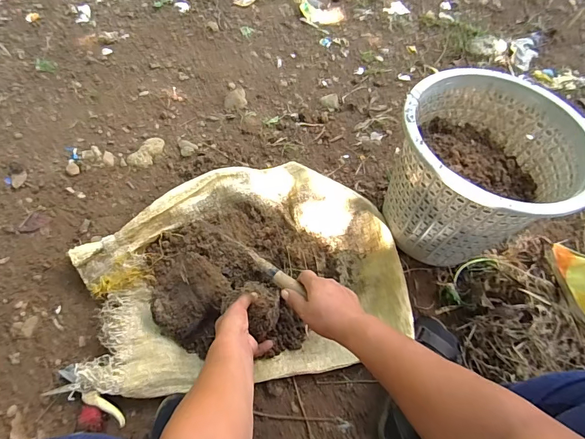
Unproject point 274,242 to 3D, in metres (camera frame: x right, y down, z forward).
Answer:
(-0.037, 0.046, 0.760)

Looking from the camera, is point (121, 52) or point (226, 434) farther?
point (121, 52)

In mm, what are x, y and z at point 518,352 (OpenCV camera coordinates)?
(370, 216, 647)

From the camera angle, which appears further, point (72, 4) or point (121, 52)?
point (72, 4)

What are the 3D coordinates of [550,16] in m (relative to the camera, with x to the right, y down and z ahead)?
(0.902, -0.713, 1.331)

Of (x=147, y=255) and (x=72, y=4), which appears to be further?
(x=72, y=4)

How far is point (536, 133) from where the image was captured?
0.69m

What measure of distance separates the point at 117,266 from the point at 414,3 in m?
1.32

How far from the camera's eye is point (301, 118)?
97.8cm

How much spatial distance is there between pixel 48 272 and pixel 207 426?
23.31 inches

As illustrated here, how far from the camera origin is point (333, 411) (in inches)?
26.22

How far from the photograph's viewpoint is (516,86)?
2.186ft

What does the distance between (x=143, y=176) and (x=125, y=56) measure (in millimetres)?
452

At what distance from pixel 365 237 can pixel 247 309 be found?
0.31m

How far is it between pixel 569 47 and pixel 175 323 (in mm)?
1453

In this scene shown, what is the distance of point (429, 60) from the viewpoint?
1155mm

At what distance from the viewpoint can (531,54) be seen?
46.76 inches

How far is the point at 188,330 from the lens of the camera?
0.67m

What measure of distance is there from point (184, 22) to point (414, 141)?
3.094 ft

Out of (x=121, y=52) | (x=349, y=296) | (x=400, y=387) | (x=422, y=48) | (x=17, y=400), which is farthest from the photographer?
(x=422, y=48)

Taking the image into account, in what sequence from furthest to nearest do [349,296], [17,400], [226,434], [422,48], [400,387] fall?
[422,48]
[17,400]
[349,296]
[400,387]
[226,434]

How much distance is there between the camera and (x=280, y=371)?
0.67 metres

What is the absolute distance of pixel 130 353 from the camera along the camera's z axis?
0.67 metres
